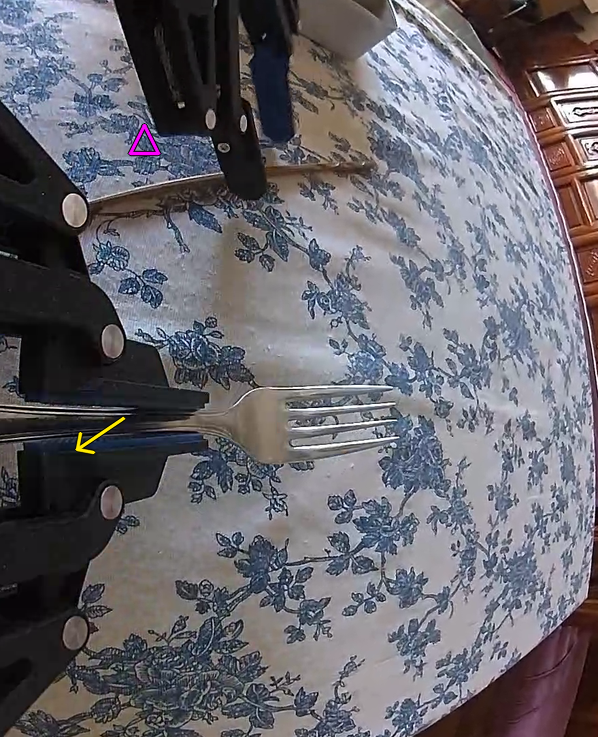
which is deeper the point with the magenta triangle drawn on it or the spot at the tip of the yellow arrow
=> Of the pair the point with the magenta triangle drawn on it and the spot at the tip of the yellow arrow, the one farther out is the point with the magenta triangle drawn on it.
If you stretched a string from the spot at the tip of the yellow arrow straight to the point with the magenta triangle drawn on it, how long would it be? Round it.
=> The distance separating the spot at the tip of the yellow arrow and the point with the magenta triangle drawn on it is roughly 0.16 m.
